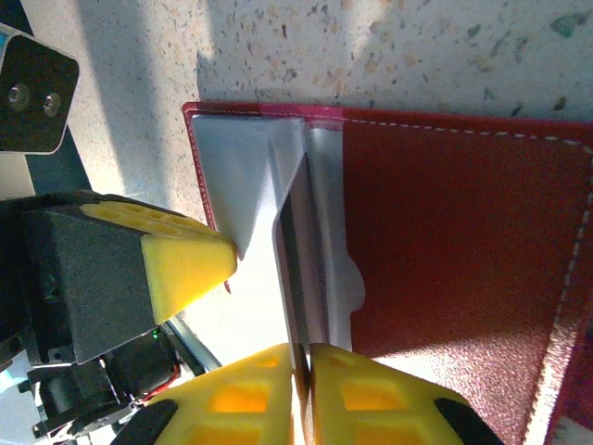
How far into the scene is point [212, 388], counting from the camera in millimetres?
About 68 mm.
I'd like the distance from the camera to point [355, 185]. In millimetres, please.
Roughly 97 mm from the viewpoint.
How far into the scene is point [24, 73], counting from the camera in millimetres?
The camera is 131 mm from point [24, 73].
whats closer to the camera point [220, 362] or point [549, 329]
The nearer one is point [549, 329].
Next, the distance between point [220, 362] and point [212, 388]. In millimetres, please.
It comes to 265 mm.
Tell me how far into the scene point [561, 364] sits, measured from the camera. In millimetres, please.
Its depth is about 70 mm.
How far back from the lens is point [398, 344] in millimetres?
Somewhere near 106 mm.
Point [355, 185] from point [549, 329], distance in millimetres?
53 mm
